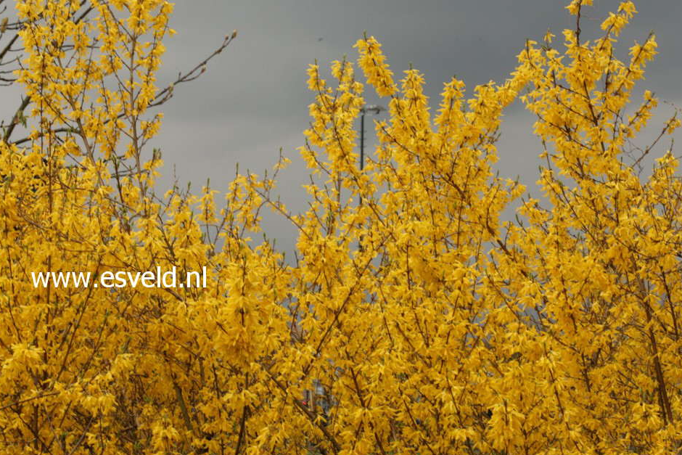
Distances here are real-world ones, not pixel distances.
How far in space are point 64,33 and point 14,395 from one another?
2592mm

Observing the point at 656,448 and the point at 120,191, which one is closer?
the point at 656,448

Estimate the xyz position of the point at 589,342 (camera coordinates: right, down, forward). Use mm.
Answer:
(1428, 659, 4837)

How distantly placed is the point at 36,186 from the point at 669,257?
4.41m

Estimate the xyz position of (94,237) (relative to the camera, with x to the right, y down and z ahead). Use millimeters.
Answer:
(-1487, 61, 5112)

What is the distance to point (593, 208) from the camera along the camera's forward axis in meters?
5.27

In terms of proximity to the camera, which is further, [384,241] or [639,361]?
[639,361]

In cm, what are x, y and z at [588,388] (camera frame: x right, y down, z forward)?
(145, 95, 496)

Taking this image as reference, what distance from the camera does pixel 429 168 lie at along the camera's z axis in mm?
5298

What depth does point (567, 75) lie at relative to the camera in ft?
18.1

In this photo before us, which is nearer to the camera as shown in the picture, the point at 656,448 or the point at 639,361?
the point at 656,448

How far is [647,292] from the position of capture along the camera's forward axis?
207 inches

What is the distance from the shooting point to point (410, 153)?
212 inches

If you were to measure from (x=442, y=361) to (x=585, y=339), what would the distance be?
870 mm

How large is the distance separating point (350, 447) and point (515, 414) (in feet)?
2.86

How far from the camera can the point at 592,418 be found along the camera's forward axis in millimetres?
4761

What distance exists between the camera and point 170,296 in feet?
16.1

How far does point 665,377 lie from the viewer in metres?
5.59

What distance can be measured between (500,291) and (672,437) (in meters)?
1.20

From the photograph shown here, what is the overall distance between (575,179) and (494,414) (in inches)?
82.8

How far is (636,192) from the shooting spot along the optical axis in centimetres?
530
